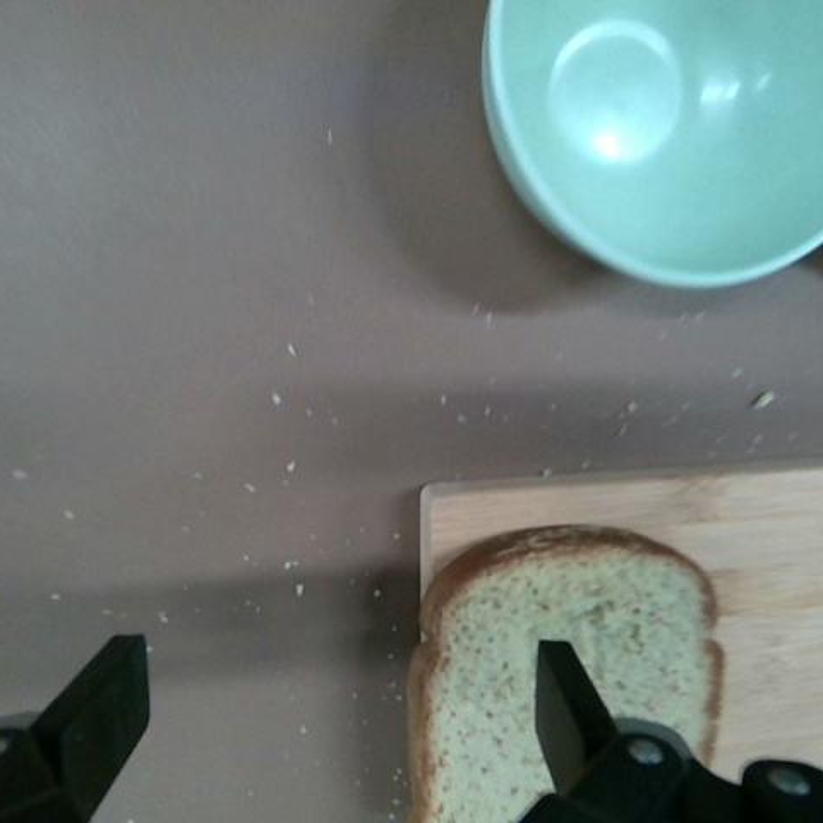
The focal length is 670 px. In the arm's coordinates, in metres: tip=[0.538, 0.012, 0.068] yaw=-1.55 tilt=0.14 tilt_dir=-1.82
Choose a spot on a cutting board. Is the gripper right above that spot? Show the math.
Cutting board: pixel (801, 551)
Where the gripper would land: (331, 553)
Gap right in the picture ≈ 0.173 m
Gap up in the picture ≈ -0.006 m
Picture right, in the arm's axes = (cos(yaw), sin(yaw)) = (cos(-1.55), sin(-1.55)) = (0.021, -1.000)
Picture up, in the arm's axes = (-sin(yaw), cos(yaw)) = (1.000, 0.021)
Move = gap right * picture right + gap up * picture up = 0.173 * (0.021, -1.000) + (-0.006) * (1.000, 0.021) = (-0.002, -0.173) m
New position = tip + move = (0.538, 0.012) + (-0.002, -0.173) = (0.536, -0.161) m
Length of the move = sqrt((-0.002)^2 + (-0.173)^2) = 0.173 m
Lined up (within 0.02 m)? 0.173 >= 0.02, so no
